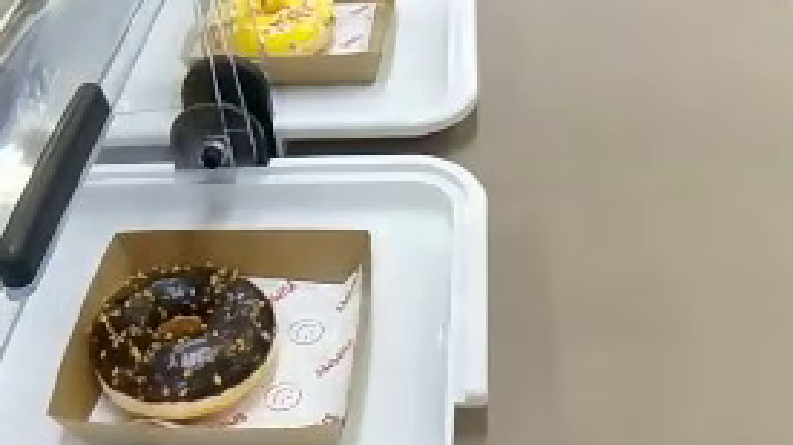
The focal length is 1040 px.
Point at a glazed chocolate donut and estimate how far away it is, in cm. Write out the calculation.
Location: (179, 343)
Endpoints: (90, 344), (271, 344)
Size in pixels = 271 - 90 = 181 px
Actual size ≈ 8.9 cm
Distance = focal length × actual size / size in pixels = 1040 × 8.9 / 181 = 51.1 cm
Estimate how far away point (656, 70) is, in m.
0.692
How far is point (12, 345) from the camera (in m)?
0.547
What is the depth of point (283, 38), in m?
0.711
